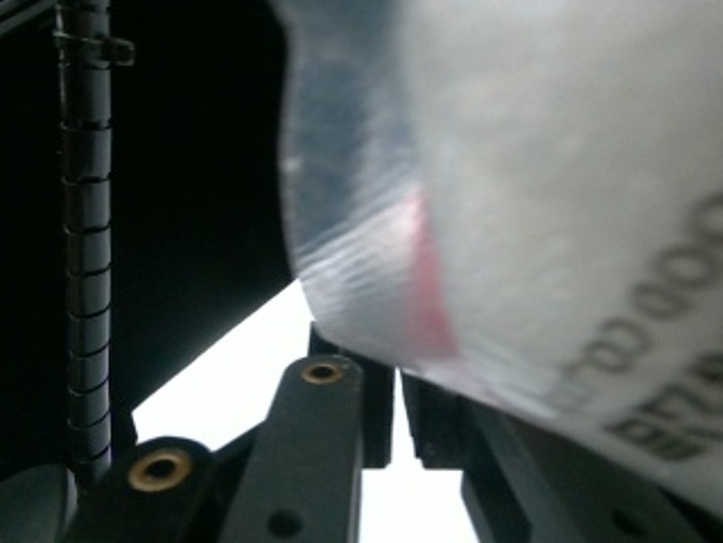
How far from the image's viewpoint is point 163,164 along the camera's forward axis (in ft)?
2.322

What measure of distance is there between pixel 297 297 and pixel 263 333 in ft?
0.139

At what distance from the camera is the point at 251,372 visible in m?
0.373

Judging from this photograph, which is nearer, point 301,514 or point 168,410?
point 301,514

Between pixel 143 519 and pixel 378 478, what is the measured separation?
0.227 metres

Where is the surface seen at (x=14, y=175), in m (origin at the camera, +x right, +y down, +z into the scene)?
(-0.533, -0.148, 0.735)

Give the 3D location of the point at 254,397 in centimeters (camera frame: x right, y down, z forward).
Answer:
(-7.7, 9.0, 35.0)

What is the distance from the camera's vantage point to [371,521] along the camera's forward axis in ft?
0.792

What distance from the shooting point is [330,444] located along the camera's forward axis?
61mm

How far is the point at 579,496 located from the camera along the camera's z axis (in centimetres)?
5.4

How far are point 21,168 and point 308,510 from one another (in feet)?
2.882

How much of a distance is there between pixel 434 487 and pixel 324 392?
0.638 feet

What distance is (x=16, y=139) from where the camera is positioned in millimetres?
733

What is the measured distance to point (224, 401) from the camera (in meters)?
0.361

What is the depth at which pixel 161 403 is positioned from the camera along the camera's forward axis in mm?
393

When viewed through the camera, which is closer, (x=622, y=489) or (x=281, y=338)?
(x=622, y=489)

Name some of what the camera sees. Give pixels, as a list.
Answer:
- printed pouch (595,216)
